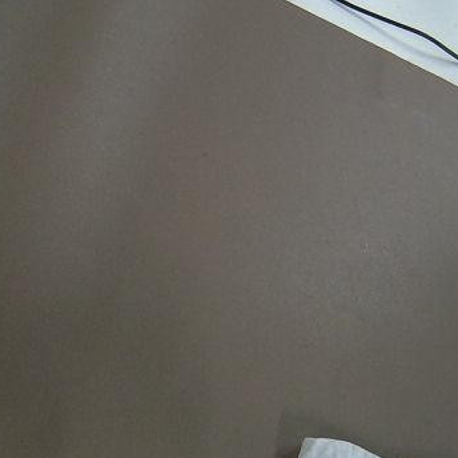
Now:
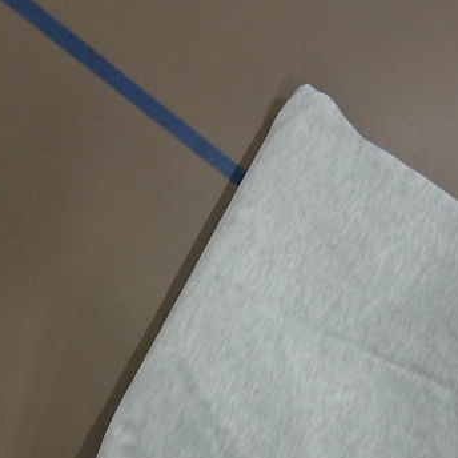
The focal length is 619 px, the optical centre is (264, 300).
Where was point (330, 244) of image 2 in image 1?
out of view
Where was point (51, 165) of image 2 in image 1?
out of view
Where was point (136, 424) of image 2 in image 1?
out of view
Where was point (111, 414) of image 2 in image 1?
out of view
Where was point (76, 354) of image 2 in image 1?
out of view
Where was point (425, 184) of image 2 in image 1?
out of view
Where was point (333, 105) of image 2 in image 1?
out of view
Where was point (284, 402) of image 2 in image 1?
out of view
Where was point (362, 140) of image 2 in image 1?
out of view
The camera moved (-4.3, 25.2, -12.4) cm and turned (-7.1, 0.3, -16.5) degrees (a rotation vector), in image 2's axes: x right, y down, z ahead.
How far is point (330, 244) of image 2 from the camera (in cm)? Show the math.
Match in image 1: out of view, so can't triangulate
Depth by eye ~ 35.4 cm
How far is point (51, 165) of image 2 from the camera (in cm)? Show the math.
Match in image 1: out of view, so can't triangulate
Depth by eye ~ 29.3 cm
